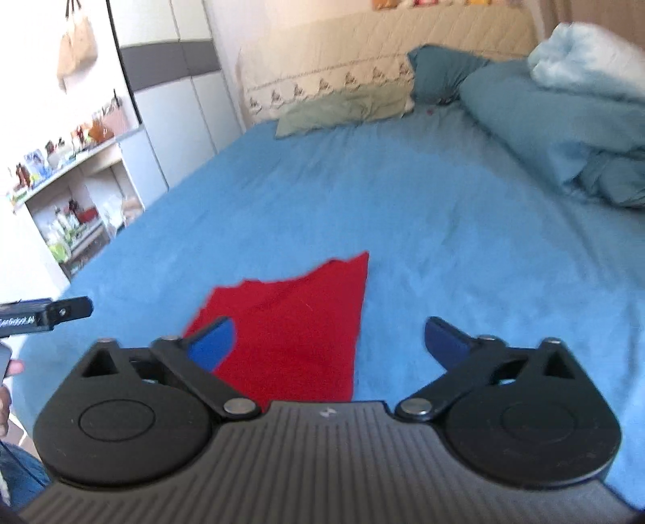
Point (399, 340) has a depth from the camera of 318 millimetres.
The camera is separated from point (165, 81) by 1135 millimetres.
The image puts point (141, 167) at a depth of 1001 millimetres.
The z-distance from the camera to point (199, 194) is 896 millimetres.
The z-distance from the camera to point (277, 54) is 1435 millimetres.
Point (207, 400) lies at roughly 59 millimetres from the camera.
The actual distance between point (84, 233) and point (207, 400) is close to 1421 millimetres.
